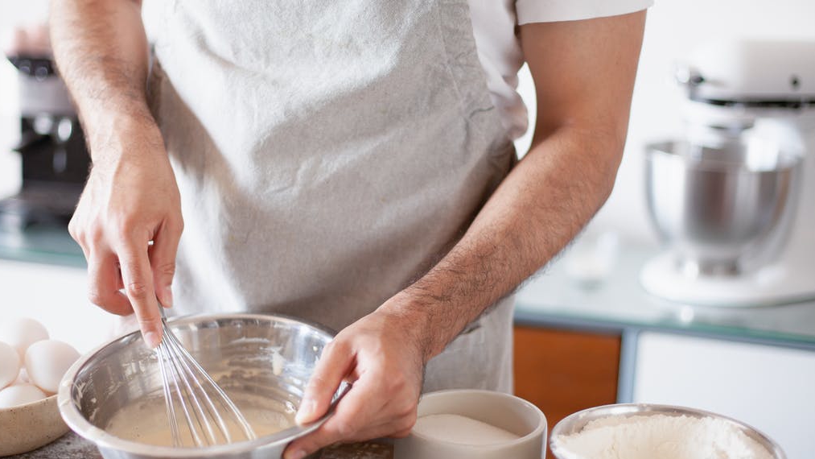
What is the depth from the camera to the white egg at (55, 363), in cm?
79.7
